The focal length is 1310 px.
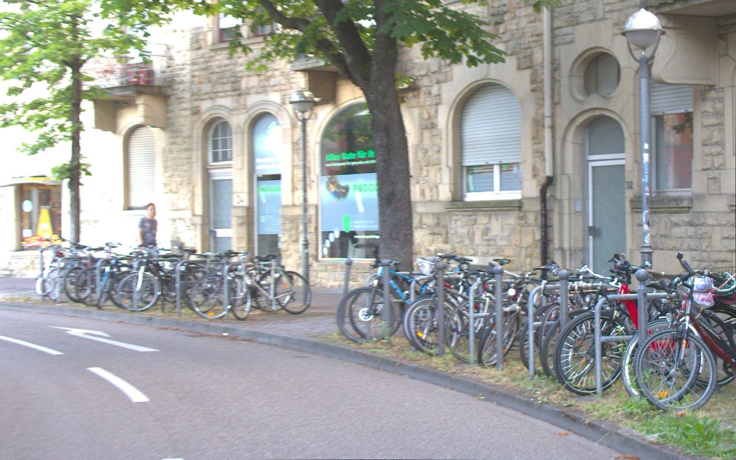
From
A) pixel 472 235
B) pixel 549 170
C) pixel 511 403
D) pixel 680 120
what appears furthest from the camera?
pixel 472 235

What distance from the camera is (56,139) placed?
27.1 metres

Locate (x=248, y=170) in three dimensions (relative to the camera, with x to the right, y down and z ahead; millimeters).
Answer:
(-2551, -1193, 28673)

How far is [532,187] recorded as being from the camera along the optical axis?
21.7m

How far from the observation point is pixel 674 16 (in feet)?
56.9

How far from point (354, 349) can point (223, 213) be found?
1431cm

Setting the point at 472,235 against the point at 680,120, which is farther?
the point at 472,235

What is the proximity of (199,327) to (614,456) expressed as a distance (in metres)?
11.8

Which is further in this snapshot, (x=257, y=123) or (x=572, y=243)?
(x=257, y=123)

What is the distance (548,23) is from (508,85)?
1.55 metres

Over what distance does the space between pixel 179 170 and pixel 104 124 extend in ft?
7.60

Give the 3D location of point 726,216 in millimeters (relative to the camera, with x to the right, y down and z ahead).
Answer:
(4885, -116, 17782)

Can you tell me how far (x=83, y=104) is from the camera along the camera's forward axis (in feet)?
89.7

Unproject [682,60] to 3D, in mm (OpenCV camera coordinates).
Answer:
(4235, -2179, 17519)

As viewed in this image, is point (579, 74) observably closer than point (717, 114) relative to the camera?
No

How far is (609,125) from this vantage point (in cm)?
2060

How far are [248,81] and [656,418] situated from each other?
2002 centimetres

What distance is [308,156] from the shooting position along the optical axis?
27313mm

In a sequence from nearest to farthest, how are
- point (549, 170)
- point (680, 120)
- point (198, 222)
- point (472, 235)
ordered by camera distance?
point (680, 120) < point (549, 170) < point (472, 235) < point (198, 222)

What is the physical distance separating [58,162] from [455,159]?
1283 centimetres

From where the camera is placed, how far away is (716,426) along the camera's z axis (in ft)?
31.0

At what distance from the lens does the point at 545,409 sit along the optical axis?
1079cm

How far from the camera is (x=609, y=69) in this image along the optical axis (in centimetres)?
2056
